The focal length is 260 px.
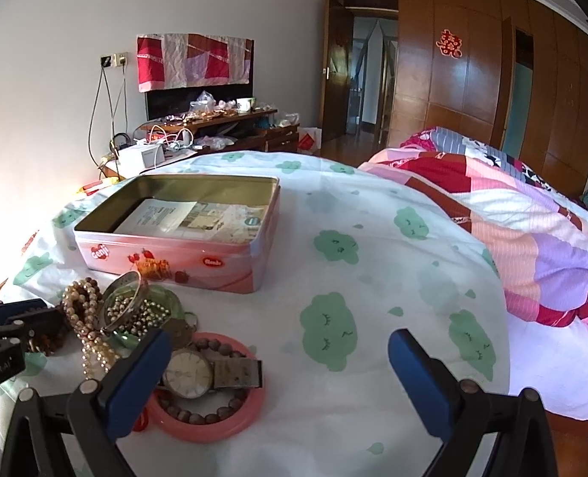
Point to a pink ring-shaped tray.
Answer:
(218,427)

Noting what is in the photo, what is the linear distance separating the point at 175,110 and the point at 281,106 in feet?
4.216

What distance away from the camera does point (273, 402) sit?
132 millimetres

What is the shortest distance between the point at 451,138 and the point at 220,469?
4.756 ft

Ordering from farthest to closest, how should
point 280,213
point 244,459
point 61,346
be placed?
point 280,213, point 61,346, point 244,459

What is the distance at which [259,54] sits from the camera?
184.3cm

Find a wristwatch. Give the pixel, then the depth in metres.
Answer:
(189, 374), 0.130 metres

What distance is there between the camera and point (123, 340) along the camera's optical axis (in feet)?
0.487

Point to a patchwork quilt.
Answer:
(541, 238)

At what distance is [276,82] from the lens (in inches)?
85.21

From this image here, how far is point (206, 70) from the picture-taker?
1.381 m

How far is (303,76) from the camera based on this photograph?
98.38 inches

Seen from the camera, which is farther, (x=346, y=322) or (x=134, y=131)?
(x=134, y=131)

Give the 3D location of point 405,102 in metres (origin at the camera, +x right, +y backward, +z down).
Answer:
(1.293, -2.506, -1.570)

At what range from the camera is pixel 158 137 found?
128.8cm

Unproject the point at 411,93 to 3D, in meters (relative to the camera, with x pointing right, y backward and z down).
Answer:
(1.342, -2.412, -1.654)

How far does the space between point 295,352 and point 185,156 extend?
122.9cm

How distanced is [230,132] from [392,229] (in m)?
1.680

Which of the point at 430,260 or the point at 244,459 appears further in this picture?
the point at 430,260

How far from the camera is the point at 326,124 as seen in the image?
3221 millimetres
